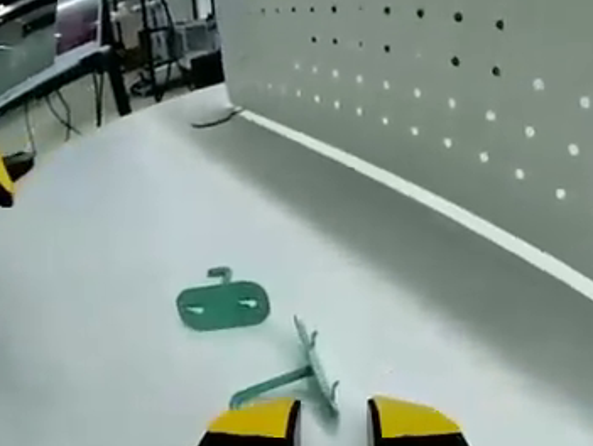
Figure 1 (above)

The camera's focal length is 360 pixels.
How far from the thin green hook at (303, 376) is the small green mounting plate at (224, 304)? Looks like 1.9 in.
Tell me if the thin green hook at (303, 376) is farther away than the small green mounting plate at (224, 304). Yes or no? No.
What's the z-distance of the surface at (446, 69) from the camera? Depth: 7.0 in.
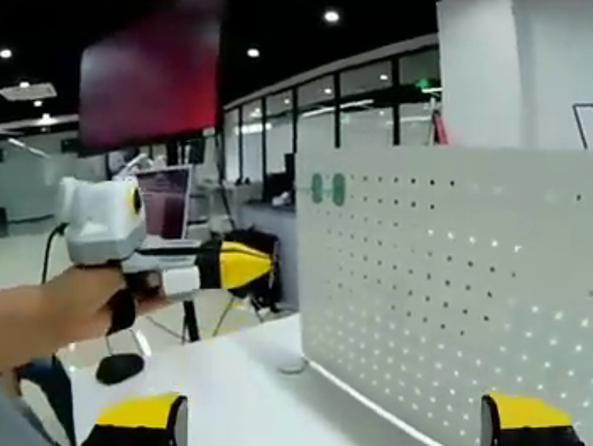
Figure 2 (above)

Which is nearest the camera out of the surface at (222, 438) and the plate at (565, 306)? It looks like the plate at (565, 306) is nearer.
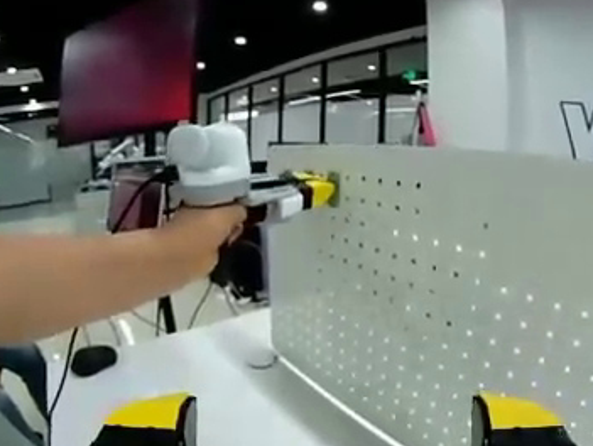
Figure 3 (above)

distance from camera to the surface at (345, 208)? The depth is 16.6 in.
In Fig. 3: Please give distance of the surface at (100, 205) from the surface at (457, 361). Best guess: 166.0 in.
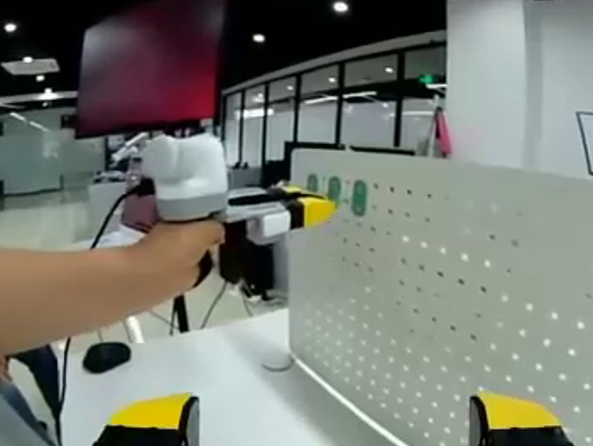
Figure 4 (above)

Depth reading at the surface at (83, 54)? The depth is 35.0 in.
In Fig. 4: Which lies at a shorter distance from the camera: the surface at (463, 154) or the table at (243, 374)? The table at (243, 374) is nearer.
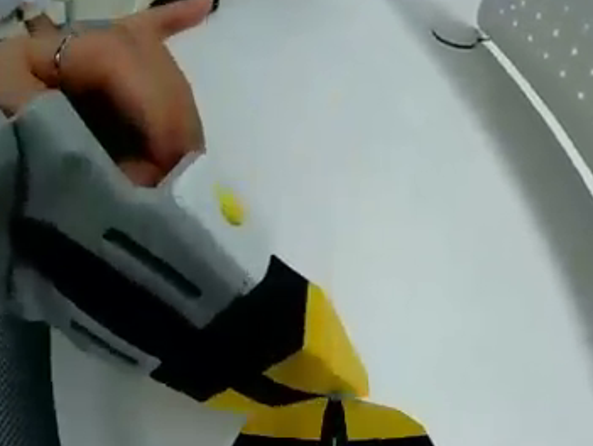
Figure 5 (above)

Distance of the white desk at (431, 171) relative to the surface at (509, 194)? About 2.4 in apart.
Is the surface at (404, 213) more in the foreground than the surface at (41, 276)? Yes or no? No.
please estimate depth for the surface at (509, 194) It's 8.7 in away.
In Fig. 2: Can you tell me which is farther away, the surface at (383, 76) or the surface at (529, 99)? The farther one is the surface at (383, 76).
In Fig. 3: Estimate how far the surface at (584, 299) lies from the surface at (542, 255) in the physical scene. I get 2.0 in.
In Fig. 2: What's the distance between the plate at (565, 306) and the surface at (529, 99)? Straight line: 102.7 in.
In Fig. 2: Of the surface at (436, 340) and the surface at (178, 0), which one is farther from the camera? The surface at (178, 0) is farther.
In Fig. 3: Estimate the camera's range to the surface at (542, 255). It's roughly 9.1 in from the lens.
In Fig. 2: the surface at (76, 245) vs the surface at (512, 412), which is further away It's the surface at (76, 245).
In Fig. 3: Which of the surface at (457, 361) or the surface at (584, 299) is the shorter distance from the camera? The nearer one is the surface at (584, 299).
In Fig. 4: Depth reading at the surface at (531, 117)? Around 82.8 in.
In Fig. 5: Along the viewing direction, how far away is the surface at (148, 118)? Roughly 3.2 in.
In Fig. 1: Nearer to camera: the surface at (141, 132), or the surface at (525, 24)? Closer: the surface at (525, 24)
